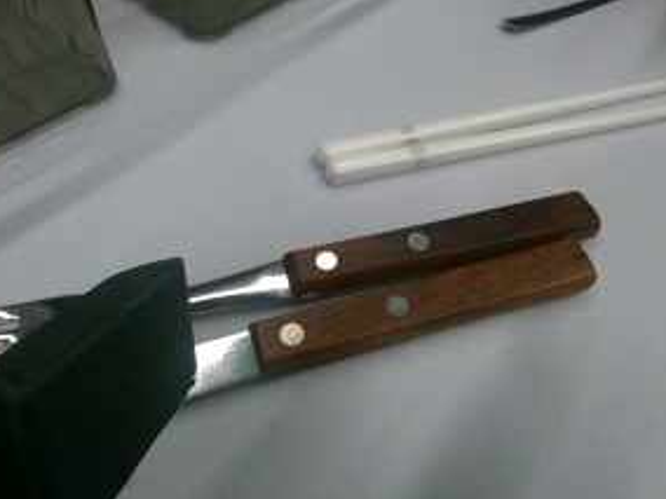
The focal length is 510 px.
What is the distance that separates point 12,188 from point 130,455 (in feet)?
0.400

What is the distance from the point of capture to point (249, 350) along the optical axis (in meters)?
0.130

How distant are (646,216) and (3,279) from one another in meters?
0.200

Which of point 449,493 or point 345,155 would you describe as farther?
point 345,155

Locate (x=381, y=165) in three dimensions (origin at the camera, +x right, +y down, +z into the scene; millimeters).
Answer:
(16, -28, 170)

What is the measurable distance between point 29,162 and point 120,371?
126 mm

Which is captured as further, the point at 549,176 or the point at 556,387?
the point at 549,176

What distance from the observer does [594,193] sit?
0.174 m

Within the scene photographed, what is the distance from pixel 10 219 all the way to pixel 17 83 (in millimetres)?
40

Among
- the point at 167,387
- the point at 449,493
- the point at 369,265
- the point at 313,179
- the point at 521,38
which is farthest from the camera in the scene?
the point at 521,38

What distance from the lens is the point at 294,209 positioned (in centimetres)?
16.3

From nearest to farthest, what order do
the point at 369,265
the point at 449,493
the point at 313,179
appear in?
the point at 449,493, the point at 369,265, the point at 313,179

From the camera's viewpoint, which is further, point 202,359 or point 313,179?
point 313,179

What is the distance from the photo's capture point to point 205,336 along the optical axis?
0.450 ft

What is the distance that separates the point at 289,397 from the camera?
0.425 feet

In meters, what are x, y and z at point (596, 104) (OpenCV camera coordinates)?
(0.111, -0.061, 0.201)

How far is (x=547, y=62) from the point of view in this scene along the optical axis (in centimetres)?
21.8

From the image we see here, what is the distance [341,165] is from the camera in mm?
168

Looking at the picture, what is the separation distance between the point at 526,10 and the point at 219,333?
0.709ft

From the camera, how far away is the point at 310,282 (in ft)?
0.448

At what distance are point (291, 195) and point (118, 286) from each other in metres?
0.092

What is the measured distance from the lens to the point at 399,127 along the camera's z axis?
182mm

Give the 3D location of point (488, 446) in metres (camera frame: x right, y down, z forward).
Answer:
(0.039, 0.049, 0.124)
